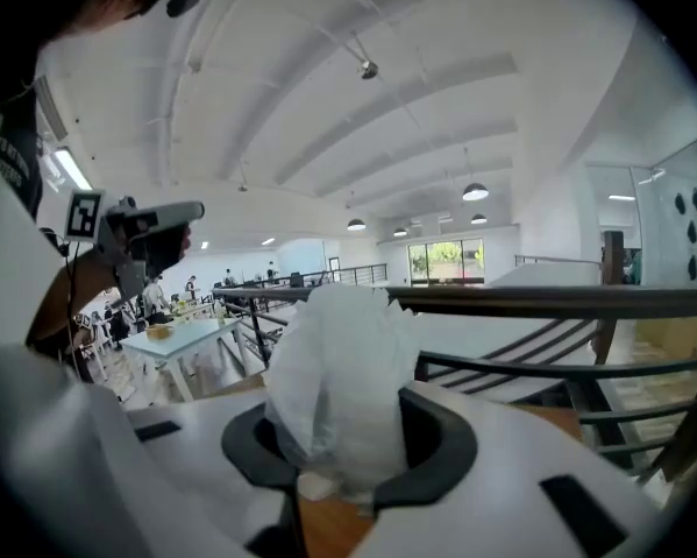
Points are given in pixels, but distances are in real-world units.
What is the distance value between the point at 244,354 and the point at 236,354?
933 mm

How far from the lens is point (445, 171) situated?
387.0cm

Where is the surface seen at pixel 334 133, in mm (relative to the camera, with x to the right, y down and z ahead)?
(-283, -2748, 2813)

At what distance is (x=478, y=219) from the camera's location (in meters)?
4.624

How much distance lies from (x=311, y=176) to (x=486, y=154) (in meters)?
4.390

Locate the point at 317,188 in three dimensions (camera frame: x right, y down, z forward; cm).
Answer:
(-95.7, -273.7, 498.4)

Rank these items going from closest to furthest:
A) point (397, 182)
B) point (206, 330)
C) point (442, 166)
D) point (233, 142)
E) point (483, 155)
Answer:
1. point (206, 330)
2. point (233, 142)
3. point (483, 155)
4. point (442, 166)
5. point (397, 182)

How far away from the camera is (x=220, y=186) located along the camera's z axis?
3.460 metres

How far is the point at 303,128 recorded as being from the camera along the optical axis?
2.577m

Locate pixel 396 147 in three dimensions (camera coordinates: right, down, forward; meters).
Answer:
(1.029, -2.926, 3.337)

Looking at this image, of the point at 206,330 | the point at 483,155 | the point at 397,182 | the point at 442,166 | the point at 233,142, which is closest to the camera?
the point at 206,330

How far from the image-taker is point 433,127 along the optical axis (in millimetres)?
2565

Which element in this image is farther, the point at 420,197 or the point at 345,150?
the point at 420,197

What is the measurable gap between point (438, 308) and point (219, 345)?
3468mm

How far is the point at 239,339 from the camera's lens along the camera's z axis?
1.425m

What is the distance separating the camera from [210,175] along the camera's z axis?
2992mm

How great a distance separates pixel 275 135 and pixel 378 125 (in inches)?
73.48

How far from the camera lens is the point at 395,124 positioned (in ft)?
8.492

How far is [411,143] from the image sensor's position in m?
3.194

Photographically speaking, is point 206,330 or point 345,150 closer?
point 206,330

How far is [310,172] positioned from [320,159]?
62.0cm

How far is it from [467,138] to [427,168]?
4.595 ft

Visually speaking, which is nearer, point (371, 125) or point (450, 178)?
point (371, 125)
